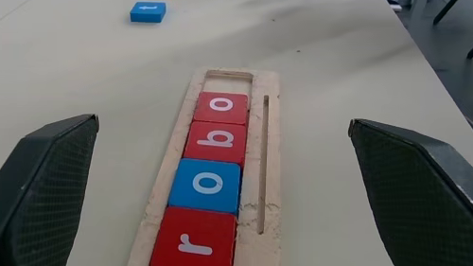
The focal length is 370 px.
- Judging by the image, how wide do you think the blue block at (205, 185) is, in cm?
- 2.9 cm.
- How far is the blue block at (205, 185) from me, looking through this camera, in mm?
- 165 mm.
